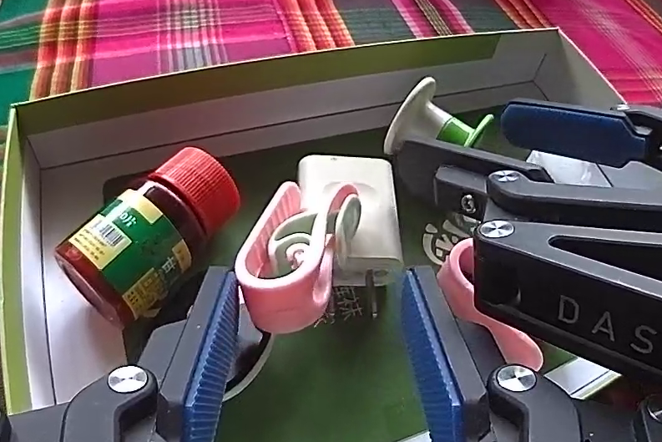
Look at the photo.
The red-capped bottle at (143, 241) width?
roughly 3.0cm

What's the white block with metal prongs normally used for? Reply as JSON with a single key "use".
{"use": "plugging into a power outlet to supply electricity to a device"}

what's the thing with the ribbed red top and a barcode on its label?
a small bottle

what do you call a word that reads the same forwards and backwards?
A word that reads the same both ways is called a palindrome.

Which has the larger depth value, the red-capped bottle at (143, 241) or the green-rimmed white box at (234, 115)?
the green-rimmed white box

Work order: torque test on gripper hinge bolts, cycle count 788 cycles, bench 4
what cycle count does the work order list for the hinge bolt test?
The work order lists 788 cycles.

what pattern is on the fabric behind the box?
It has a multicoloured plaid pattern with a lot of pink, red and green.

